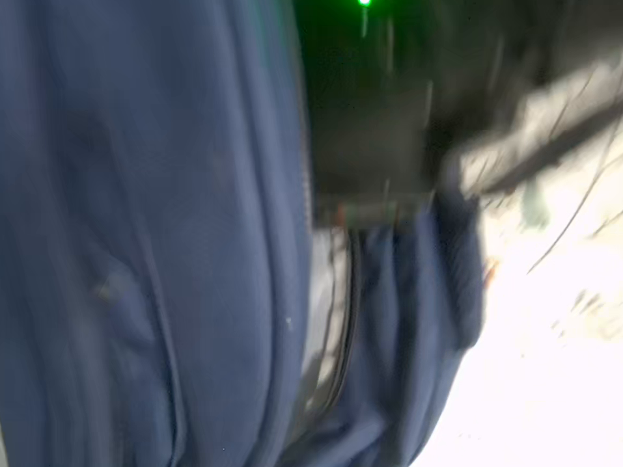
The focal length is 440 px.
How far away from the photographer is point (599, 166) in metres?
0.299

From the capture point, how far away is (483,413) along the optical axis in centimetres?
24.6

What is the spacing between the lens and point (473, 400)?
0.817 feet

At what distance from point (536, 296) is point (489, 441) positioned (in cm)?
8.3

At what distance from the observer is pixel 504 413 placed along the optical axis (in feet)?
0.811

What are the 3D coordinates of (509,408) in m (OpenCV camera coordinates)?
(0.108, 0.092, 0.248)

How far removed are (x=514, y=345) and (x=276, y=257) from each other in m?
0.207

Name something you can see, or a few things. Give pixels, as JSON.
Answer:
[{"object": "student bag", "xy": [103, 205]}]

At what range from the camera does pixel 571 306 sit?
26.9 cm

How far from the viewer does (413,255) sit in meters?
0.207

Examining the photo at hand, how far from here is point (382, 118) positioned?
9.9cm

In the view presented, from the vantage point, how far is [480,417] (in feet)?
0.807

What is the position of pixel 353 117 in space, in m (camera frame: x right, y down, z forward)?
(0.008, -0.023, 0.100)
